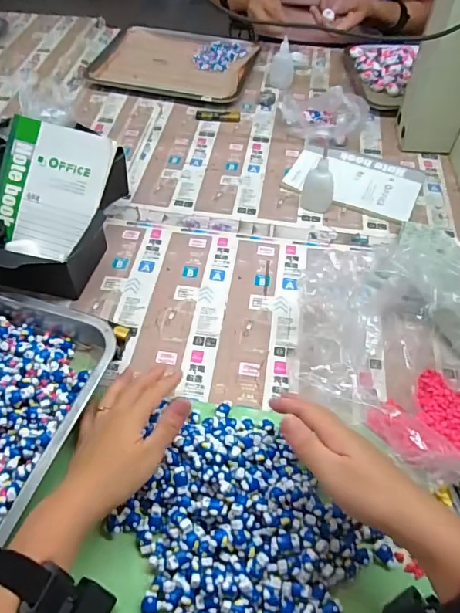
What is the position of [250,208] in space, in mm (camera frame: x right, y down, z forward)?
(31, -146, 692)

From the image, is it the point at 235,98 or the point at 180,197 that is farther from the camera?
the point at 235,98

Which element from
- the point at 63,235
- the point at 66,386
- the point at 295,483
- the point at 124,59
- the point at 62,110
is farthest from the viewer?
the point at 124,59

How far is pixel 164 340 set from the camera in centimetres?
54.5

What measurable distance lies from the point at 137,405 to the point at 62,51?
0.855 m

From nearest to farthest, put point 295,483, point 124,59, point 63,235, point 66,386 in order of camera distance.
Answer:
point 295,483
point 66,386
point 63,235
point 124,59

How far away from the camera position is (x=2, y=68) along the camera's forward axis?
36.21 inches

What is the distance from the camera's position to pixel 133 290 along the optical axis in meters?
0.591

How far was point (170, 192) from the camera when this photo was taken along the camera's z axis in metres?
0.710

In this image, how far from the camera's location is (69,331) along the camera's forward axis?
1.751 feet

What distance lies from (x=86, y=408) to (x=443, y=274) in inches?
15.58

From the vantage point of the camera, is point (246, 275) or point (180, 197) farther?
point (180, 197)

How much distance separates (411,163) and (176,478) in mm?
630

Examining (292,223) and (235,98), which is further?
(235,98)

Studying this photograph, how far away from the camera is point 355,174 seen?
2.431 feet

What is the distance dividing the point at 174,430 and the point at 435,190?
1.861ft

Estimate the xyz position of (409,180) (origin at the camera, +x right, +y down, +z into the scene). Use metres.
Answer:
(0.282, -0.199, 0.729)

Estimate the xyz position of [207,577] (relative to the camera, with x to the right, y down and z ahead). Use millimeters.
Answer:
(-18, 213, 365)

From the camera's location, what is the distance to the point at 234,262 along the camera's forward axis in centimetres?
62.6

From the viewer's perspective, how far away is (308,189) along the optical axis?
2.221 ft

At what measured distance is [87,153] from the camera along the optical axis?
1.884 feet

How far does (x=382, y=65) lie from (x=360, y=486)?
0.887m

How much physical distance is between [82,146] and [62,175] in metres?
0.045
